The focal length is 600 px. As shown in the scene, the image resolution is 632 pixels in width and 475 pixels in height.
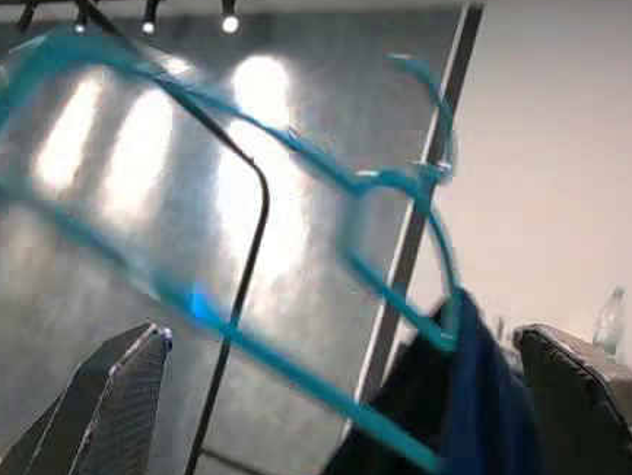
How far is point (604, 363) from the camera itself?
9.0 cm

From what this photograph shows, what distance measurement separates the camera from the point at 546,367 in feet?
0.321

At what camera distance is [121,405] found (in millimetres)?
82

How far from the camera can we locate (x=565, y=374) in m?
0.091

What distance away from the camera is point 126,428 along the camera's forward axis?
83mm

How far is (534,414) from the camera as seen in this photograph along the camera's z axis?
101mm

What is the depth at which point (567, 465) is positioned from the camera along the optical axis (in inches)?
3.42

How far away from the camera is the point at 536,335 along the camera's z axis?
0.351 ft
